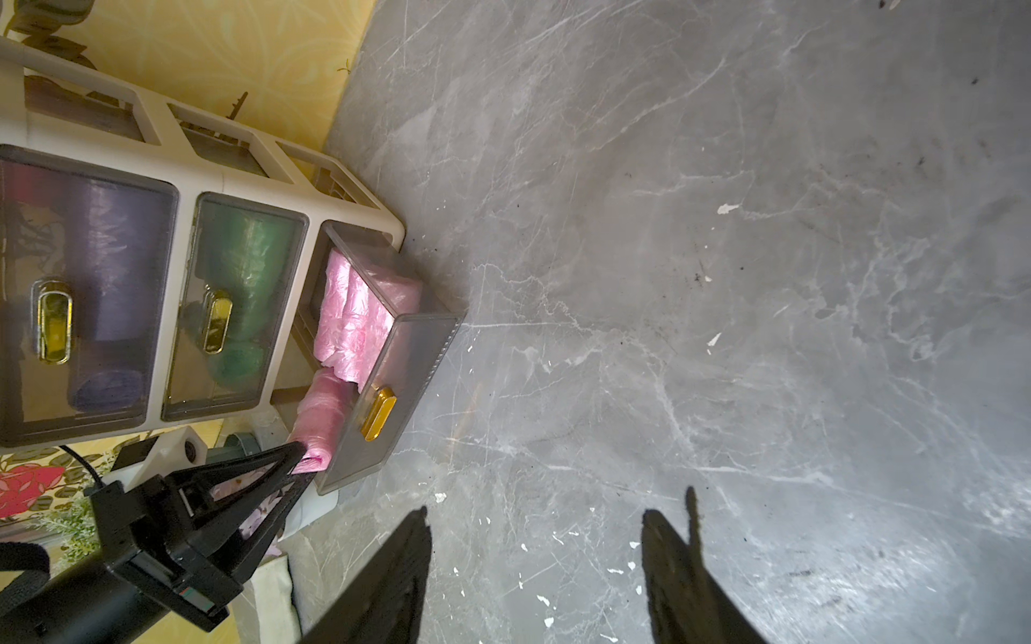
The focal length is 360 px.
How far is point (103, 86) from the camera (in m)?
0.282
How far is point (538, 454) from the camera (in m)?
0.270
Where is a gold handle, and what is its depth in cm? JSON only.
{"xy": [384, 401], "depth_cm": 28.9}
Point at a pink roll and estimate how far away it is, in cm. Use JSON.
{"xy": [327, 403], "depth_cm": 30.6}
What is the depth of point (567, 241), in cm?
25.6
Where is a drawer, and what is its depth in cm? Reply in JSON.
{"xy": [374, 325], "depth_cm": 30.2}
